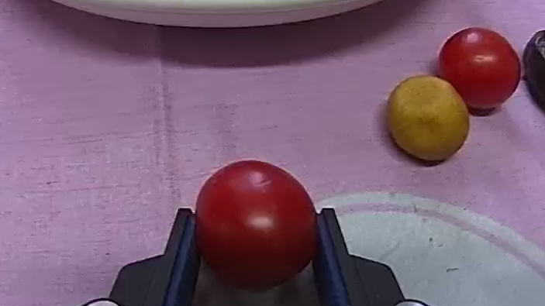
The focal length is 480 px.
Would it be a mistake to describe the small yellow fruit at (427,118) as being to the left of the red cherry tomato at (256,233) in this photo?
yes
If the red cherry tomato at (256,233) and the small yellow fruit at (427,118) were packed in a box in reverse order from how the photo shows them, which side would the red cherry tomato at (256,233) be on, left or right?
right
